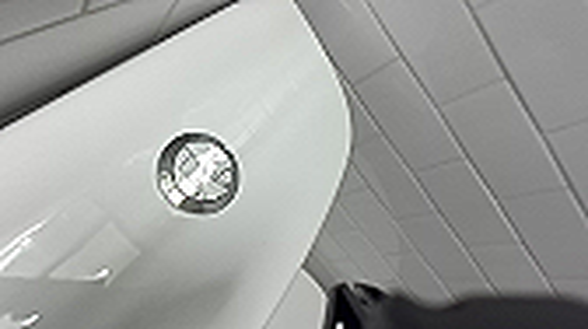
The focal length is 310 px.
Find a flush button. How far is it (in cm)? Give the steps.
Position in the image: (197, 173)
Edge pixels: (159, 173), (236, 173)
Size in pixels = 236 - 159 = 77 px
Actual size ≈ 5.2 cm
Depth = focal length * actual size / size in pixels = 310 * 5.2 / 77 = 20.9 cm
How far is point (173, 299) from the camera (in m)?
0.184
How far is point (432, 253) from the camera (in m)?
0.532
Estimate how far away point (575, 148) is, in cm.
32.6
